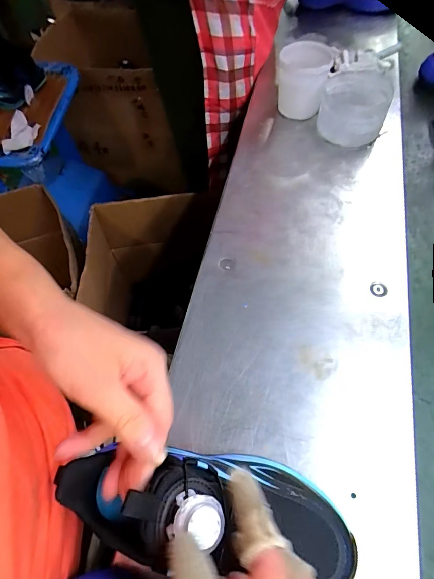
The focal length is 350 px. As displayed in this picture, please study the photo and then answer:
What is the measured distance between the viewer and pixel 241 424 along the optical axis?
0.333m

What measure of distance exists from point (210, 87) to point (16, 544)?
0.641 meters

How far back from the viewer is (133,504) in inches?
7.95

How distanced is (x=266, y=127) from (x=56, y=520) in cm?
54.3

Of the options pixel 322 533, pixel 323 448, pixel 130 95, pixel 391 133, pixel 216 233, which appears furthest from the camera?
pixel 130 95

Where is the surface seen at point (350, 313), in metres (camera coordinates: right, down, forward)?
(0.146, 0.026, 0.383)

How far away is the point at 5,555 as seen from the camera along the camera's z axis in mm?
203

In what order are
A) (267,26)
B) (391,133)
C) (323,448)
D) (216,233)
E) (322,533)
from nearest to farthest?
1. (322,533)
2. (323,448)
3. (216,233)
4. (391,133)
5. (267,26)

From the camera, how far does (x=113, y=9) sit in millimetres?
1216

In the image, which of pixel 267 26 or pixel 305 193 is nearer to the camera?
pixel 305 193

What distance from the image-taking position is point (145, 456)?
20.6 centimetres

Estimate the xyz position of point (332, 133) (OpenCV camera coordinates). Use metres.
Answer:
(0.167, -0.227, 0.510)

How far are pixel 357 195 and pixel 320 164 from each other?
0.073 m

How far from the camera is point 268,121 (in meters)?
0.549

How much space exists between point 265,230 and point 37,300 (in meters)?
0.299

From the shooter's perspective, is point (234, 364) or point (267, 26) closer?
point (234, 364)

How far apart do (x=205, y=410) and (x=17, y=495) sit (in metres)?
0.170

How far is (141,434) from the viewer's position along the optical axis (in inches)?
8.00

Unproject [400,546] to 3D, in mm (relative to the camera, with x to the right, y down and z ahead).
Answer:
(148, 208, 283)

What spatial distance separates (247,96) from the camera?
623 millimetres

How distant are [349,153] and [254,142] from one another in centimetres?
13.9

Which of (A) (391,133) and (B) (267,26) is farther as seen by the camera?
(B) (267,26)

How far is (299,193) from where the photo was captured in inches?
18.72
